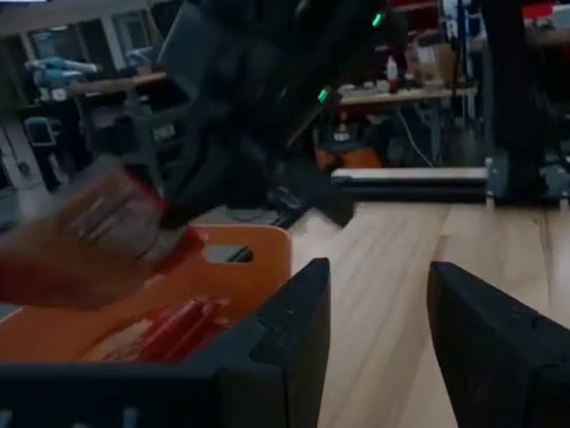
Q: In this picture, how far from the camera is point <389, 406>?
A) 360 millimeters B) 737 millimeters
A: A
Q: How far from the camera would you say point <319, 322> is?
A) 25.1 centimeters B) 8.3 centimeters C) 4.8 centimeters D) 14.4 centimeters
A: B
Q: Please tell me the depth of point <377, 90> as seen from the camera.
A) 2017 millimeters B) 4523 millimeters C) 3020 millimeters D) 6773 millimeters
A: C
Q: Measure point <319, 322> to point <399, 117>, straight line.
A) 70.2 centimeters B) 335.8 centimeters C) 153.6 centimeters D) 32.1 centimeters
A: B
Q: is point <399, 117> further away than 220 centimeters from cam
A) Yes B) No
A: A
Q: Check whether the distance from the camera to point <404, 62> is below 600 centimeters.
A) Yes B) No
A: A
